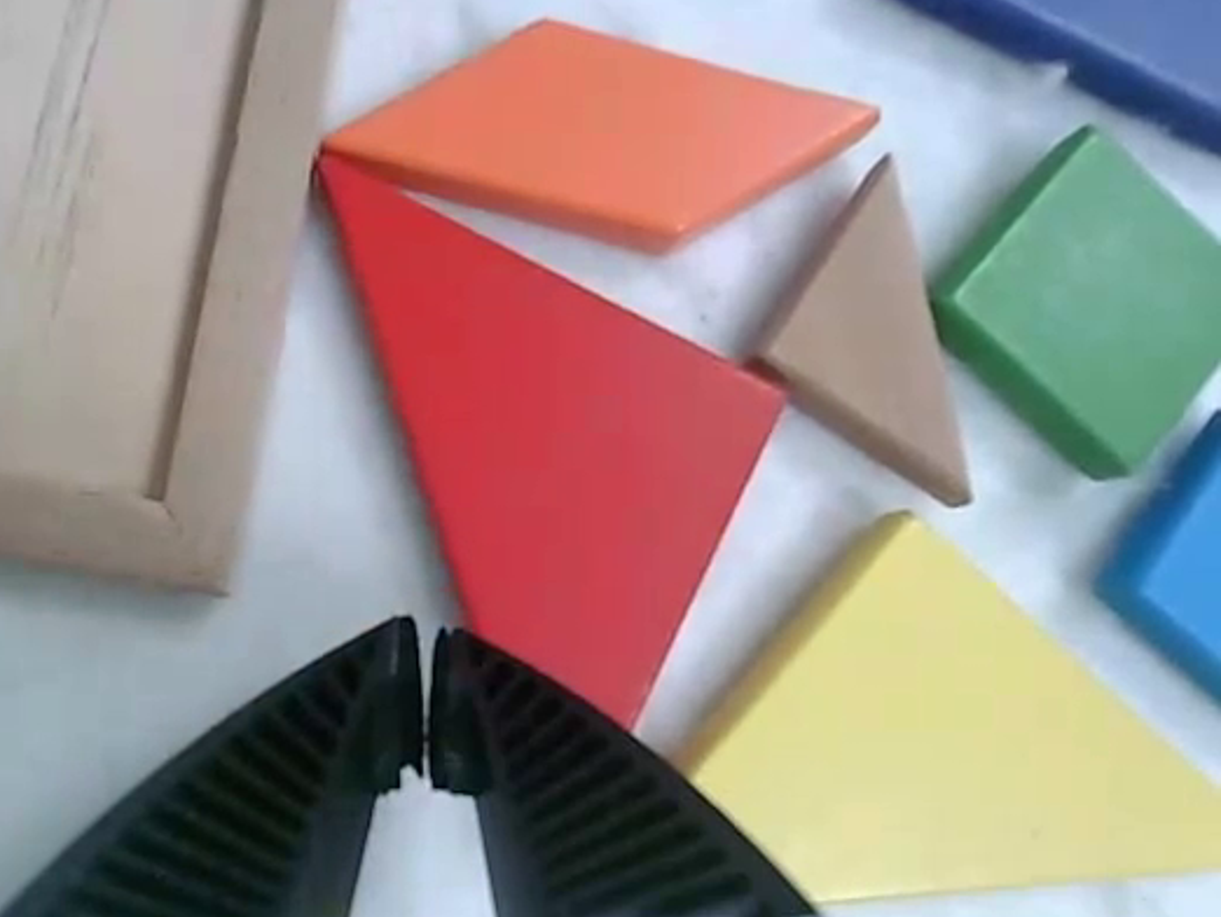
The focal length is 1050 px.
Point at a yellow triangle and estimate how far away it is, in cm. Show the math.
Position in the image: (911, 742)
Edge pixels: (864, 898), (1077, 662)
Span in the image = √((1077 - 864)² + (898 - 662)²) = 318 px
Physical span ≈ 4.9 cm
Depth = focal length · physical span / span in the image = 1050 · 4.9 / 318 = 16.2 cm
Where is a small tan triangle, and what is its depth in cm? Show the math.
Position in the image: (850, 338)
Edge pixels: (771, 367), (935, 328)
Span in the image = √((935 - 771)² + (367 - 328)²) = 169 px
Physical span ≈ 2.7 cm
Depth = focal length · physical span / span in the image = 1050 · 2.7 / 169 = 16.8 cm
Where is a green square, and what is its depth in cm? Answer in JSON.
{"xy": [1084, 298], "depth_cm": 16.4}
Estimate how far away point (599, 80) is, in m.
0.162
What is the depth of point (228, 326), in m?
0.147
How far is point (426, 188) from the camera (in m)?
0.160
